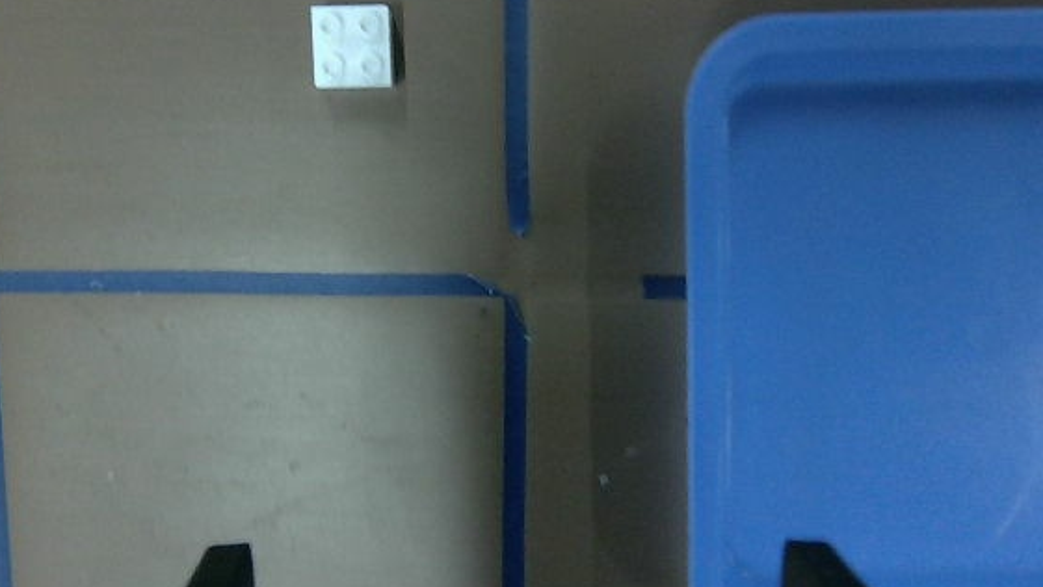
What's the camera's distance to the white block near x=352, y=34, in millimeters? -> I'd say 354 mm.
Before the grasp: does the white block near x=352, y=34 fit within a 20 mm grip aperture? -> No
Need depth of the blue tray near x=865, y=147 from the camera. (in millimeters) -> Around 372 mm.
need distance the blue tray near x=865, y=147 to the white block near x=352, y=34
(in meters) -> It's about 0.224 m.
